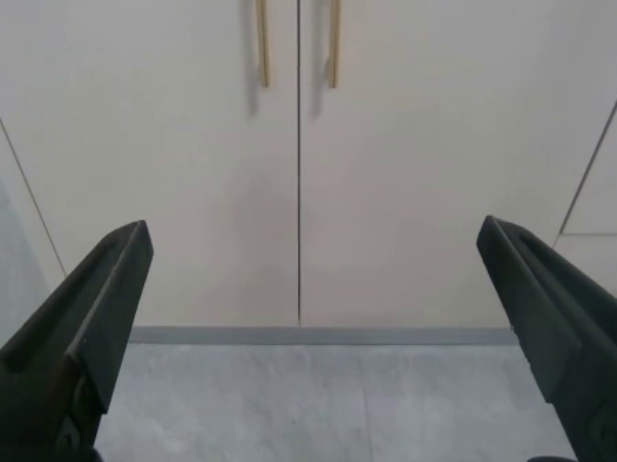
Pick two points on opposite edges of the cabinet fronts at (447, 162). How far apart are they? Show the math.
Real size: about 40.0 cm
Opposite edges: (301, 162), (588, 162)
Size in the image = 588 - 301 = 287 px
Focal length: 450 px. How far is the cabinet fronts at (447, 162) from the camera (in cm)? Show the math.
Depth = focal length * real size / size in the image = 450 * 40.0 / 287 = 62.7 cm
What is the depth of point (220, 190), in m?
0.663
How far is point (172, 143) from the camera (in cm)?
61.6
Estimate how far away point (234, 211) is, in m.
0.687
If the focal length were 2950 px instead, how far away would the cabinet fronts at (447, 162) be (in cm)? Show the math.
Depth = focal length * real size / size in the image = 2950 * 40.0 / 287 = 411.1 cm
